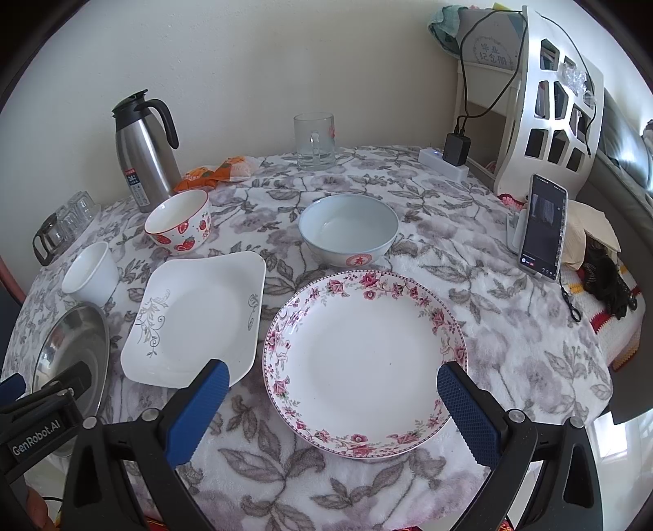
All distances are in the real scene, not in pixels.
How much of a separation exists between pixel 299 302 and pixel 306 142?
35.4 cm

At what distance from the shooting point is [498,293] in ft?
0.878

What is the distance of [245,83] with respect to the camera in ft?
1.392

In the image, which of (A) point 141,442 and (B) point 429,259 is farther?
(B) point 429,259

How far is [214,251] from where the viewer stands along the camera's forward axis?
33.6cm

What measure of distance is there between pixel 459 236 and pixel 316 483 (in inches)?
13.94

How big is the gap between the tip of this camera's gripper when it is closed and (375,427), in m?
0.106

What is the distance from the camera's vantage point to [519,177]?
0.389m

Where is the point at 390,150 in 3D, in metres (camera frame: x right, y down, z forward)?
(0.148, -0.345, 0.549)

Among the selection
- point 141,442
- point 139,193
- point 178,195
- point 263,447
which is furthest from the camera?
point 139,193

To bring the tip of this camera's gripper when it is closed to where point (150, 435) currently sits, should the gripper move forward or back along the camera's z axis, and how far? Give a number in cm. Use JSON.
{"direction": "back", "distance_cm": 7.9}

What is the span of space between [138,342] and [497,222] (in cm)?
56.1

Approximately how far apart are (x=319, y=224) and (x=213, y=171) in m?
0.329

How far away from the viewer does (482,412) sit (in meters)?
0.066

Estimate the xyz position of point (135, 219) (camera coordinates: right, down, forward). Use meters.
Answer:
(-0.447, -0.157, 0.430)

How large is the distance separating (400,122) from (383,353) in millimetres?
623

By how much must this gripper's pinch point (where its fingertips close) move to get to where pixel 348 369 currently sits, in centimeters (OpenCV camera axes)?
(1.5, 3.9, 9.3)

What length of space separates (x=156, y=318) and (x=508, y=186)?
0.665 metres

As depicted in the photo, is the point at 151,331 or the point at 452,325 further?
the point at 151,331

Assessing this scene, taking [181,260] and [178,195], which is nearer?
[181,260]

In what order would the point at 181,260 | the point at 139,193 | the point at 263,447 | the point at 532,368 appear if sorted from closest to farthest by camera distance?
1. the point at 263,447
2. the point at 532,368
3. the point at 181,260
4. the point at 139,193

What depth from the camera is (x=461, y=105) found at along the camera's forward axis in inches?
19.01

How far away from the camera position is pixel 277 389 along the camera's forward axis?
0.192 m

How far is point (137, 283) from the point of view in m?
0.305

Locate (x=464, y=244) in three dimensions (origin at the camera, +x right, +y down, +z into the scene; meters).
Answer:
(0.193, -0.063, 0.322)

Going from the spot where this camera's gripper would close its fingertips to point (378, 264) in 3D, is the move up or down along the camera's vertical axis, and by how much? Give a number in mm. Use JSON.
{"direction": "up", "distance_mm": 65}

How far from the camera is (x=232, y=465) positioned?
166 millimetres
